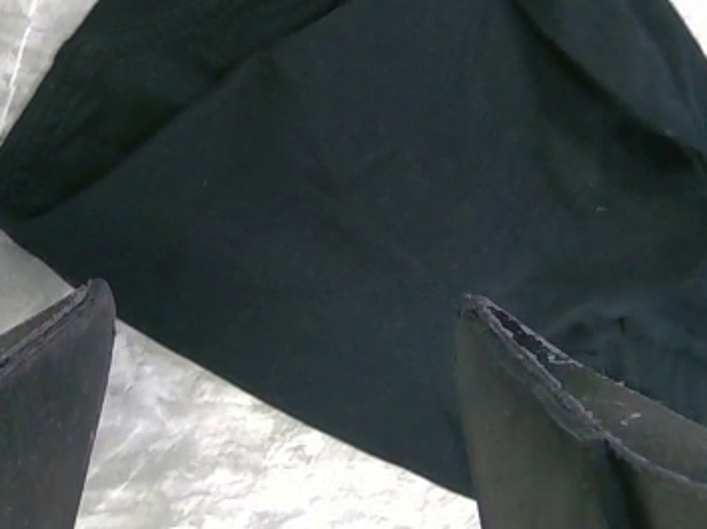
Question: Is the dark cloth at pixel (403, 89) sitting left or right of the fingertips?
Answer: right

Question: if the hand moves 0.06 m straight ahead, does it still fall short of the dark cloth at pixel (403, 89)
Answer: yes

